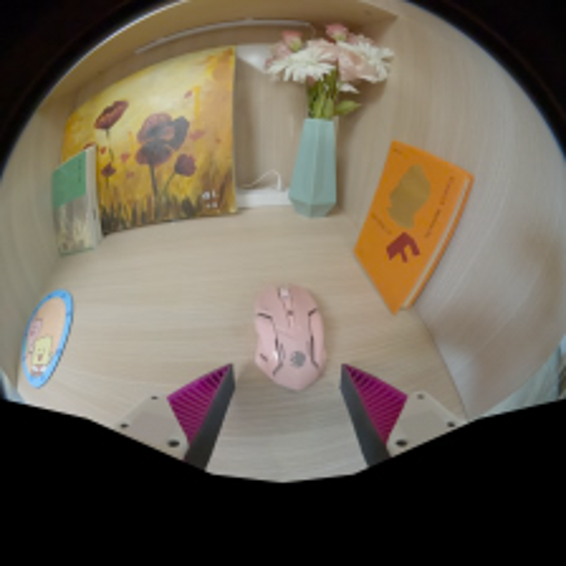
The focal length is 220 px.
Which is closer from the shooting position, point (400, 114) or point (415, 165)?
point (415, 165)

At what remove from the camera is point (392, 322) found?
247mm

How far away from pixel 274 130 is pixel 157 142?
25.3 centimetres

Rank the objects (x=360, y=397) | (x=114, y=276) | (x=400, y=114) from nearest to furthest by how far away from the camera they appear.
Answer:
(x=360, y=397), (x=400, y=114), (x=114, y=276)

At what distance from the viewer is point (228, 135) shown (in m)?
0.33

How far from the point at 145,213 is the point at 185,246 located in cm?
15.3

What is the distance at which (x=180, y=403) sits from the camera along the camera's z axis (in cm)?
9.5

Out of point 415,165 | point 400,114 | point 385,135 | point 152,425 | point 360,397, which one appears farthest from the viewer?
point 385,135

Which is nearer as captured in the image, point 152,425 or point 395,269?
point 152,425

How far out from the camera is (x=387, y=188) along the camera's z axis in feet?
0.80

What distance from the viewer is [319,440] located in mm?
148

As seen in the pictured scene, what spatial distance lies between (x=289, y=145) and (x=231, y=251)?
298 mm

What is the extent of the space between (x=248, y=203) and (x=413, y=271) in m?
0.36

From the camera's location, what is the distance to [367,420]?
84mm

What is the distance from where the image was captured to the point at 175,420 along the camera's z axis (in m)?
0.08

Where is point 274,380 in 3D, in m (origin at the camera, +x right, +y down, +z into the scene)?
(-0.008, 0.086, 0.181)

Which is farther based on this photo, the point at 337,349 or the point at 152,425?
the point at 337,349

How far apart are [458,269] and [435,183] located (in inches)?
3.71

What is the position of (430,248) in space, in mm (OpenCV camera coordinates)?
(150, -34, 186)

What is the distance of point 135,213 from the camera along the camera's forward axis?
0.38m

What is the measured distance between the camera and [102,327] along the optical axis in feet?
0.70

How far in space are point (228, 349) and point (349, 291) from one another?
169 mm

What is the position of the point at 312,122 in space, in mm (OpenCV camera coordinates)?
(49, -275, 305)
